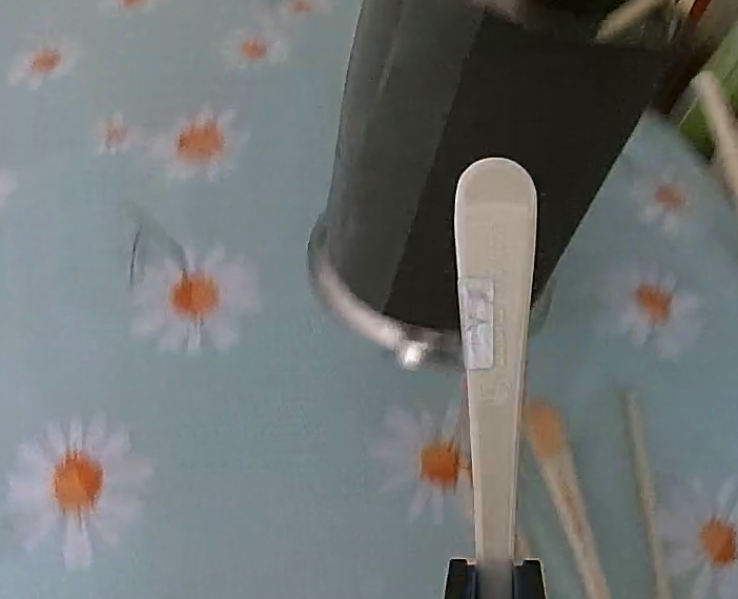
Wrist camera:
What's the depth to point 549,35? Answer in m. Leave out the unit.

0.173

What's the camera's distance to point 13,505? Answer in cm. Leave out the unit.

23.1

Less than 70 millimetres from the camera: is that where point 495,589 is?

no

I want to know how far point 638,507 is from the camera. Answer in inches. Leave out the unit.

10.4

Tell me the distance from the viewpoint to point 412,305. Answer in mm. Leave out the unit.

284

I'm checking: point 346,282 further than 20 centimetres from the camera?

yes

